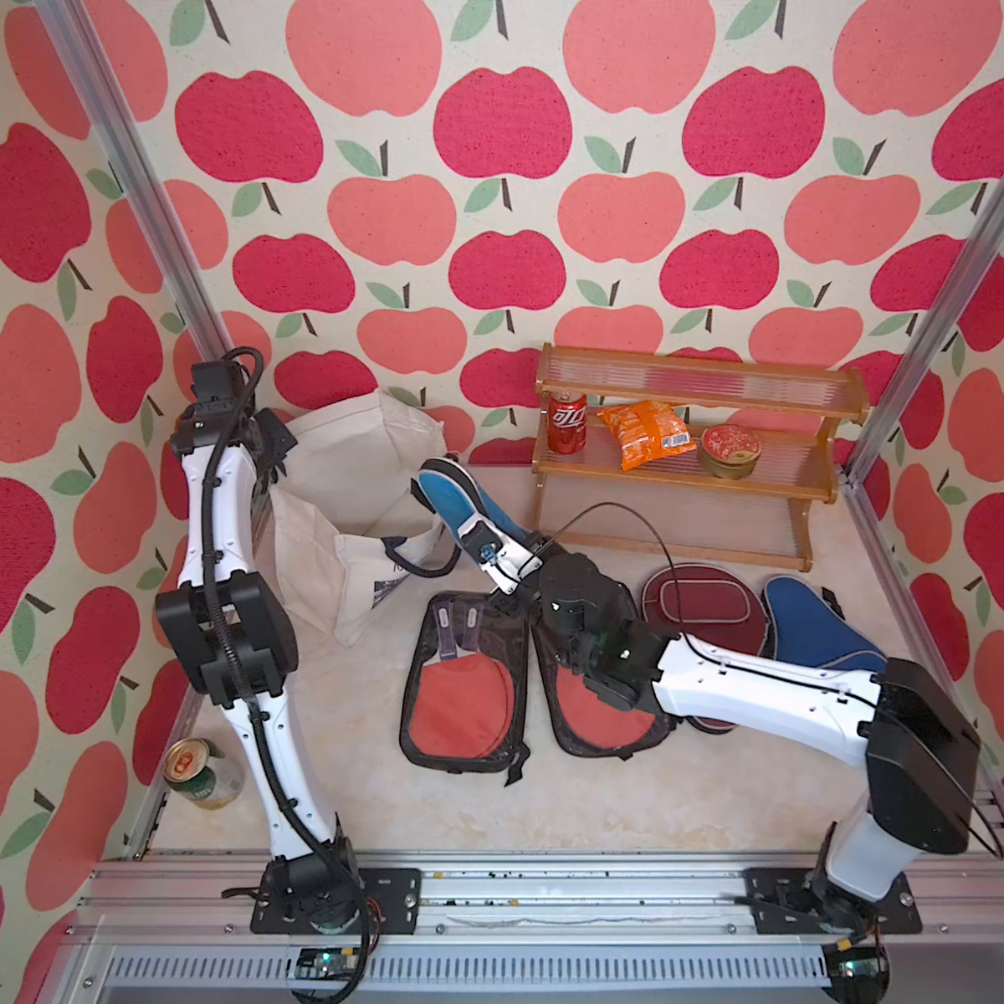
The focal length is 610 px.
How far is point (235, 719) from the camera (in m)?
0.607
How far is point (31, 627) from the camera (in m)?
0.679
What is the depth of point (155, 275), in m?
0.915
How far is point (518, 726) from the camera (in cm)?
87.6
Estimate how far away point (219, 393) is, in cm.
73.0
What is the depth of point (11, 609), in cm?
64.4
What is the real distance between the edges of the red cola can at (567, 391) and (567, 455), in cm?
11.3
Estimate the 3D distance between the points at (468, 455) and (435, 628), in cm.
41.9
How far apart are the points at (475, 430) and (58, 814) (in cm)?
84.4
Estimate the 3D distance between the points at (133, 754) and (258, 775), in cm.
36.1
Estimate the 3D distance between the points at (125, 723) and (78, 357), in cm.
48.3
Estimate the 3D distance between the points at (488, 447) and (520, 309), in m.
0.328
